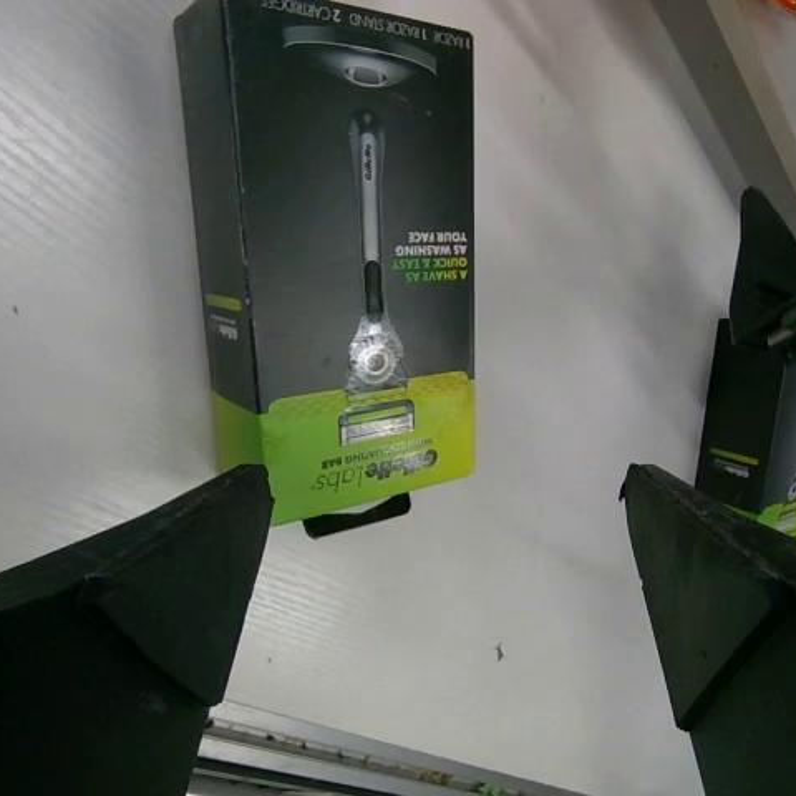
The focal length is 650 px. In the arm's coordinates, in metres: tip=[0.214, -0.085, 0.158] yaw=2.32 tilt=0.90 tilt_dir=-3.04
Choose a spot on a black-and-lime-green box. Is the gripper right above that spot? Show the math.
Black-and-lime-green box: at (771, 407)
Spot straight below the gripper: (284, 406)
Error right in the image ≈ 0.349 m
Error up in the image ≈ -0.050 m
Image right, in the arm's axes = (cos(yaw), sin(yaw)) = (cos(2.32), sin(2.32)) = (-0.681, 0.732)
Image up, in the arm's axes = (-sin(yaw), cos(yaw)) = (-0.732, -0.681)
Move = error right · image right + error up · image up = 0.349 · (-0.681, 0.732) + (-0.050) · (-0.732, -0.681) = (-0.201, 0.290) m
New position = tip + move = (0.214, -0.085) + (-0.201, 0.290) = (0.013, 0.205) m
Length of the move = √((-0.201)² + 0.290²) = 0.353 m
Lined up (within 0.02 m)? 0.353 ≥ 0.02, so no
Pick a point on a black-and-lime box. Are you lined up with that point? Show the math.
Black-and-lime box: at (329, 115)
Spot straight below the gripper: (284, 406)
Error right in the image ≈ 0.022 m
Error up in the image ≈ 0.098 m
Image right, in the arm's axes = (cos(yaw), sin(yaw)) = (cos(2.32), sin(2.32)) = (-0.681, 0.732)
Image up, in the arm's axes = (-sin(yaw), cos(yaw)) = (-0.732, -0.681)
Move = error right · image right + error up · image up = 0.022 · (-0.681, 0.732) + 0.098 · (-0.732, -0.681) = (-0.087, -0.051) m
New position = tip + move = (0.214, -0.085) + (-0.087, -0.051) = (0.127, -0.136) m
Length of the move = √((-0.087)² + (-0.051)²) = 0.101 m
Lined up (within 0.02 m)? 0.101 ≥ 0.02, so no
